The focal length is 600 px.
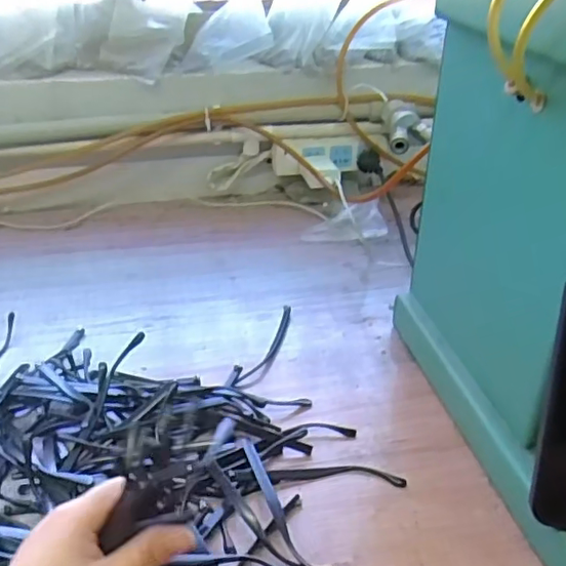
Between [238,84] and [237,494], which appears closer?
[237,494]

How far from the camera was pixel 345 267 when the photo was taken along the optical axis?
751mm

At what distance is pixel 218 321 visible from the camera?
0.646m

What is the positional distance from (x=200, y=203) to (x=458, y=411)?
533 mm

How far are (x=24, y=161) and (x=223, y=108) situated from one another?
28.2cm

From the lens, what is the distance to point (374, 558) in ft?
1.372

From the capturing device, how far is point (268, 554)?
1.350 feet

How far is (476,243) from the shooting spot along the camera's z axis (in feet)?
1.650

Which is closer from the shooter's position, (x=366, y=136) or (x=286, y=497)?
(x=286, y=497)

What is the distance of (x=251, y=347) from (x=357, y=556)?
0.802 ft

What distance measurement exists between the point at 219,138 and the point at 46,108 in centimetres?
23.5

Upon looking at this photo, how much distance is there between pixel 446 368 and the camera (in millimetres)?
534

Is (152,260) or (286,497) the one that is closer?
(286,497)

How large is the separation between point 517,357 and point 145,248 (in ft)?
1.625

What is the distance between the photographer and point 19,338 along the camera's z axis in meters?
0.616

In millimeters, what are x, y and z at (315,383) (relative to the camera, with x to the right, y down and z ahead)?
(30, 95, 565)

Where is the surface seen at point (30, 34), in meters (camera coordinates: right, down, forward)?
(-0.333, -0.327, 0.789)

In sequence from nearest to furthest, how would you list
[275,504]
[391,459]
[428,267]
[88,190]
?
[275,504]
[391,459]
[428,267]
[88,190]

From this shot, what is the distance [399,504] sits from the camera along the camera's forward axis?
1.495 ft

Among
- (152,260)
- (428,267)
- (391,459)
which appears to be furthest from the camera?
(152,260)

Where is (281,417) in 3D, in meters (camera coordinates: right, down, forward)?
(-0.001, 0.118, 0.526)

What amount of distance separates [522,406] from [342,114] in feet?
1.725

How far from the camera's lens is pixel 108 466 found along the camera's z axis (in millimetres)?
467
